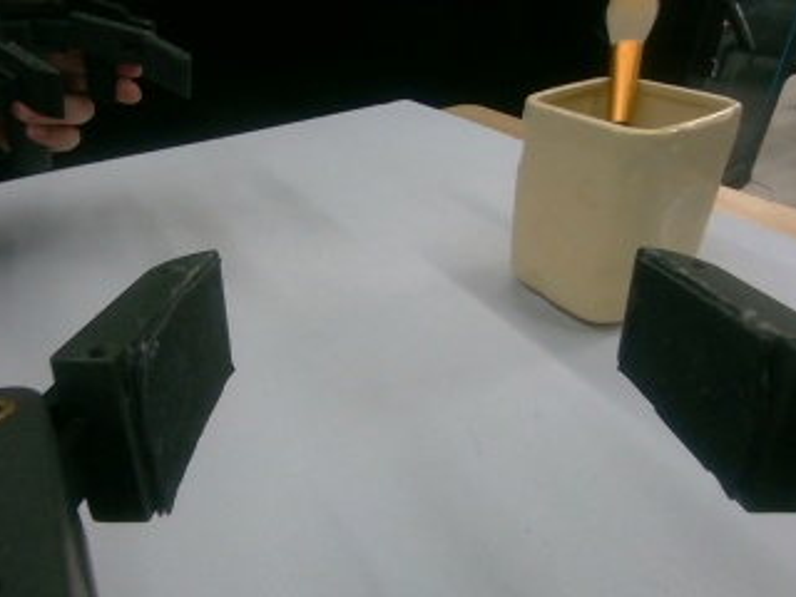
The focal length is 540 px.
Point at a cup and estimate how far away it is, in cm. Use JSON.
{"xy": [618, 180], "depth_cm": 24.4}
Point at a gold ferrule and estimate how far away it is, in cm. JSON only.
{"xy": [628, 50], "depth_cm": 29.7}
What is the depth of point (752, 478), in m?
0.07
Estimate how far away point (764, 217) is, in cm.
44.2
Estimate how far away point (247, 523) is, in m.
0.21
